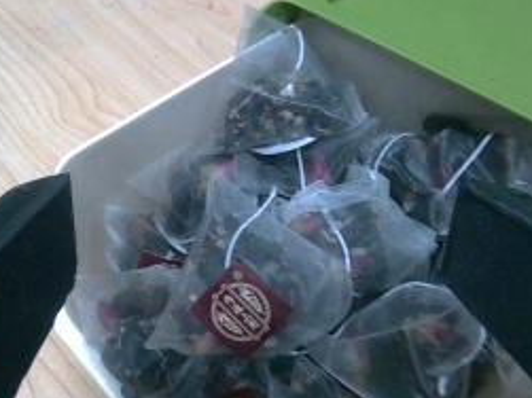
open gripper how much for the dark red tag seen at (240, 310) (mm)? Format: JSON Answer: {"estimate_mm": 20}
Depth estimate for the tea bag seen at (403, 350), please. [mm] Format: JSON Answer: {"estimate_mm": 126}
